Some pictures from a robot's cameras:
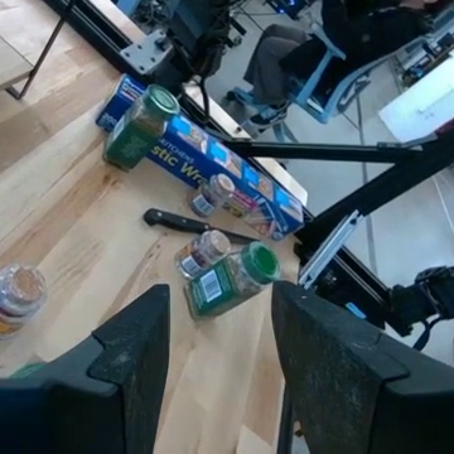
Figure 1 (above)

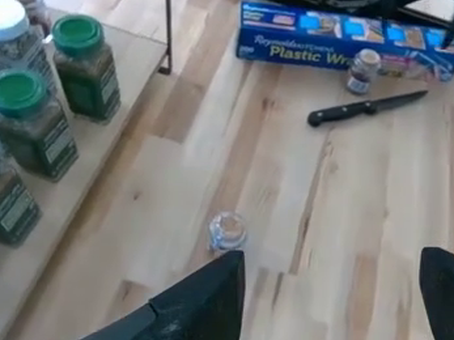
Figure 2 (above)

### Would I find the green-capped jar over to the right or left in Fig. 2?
left

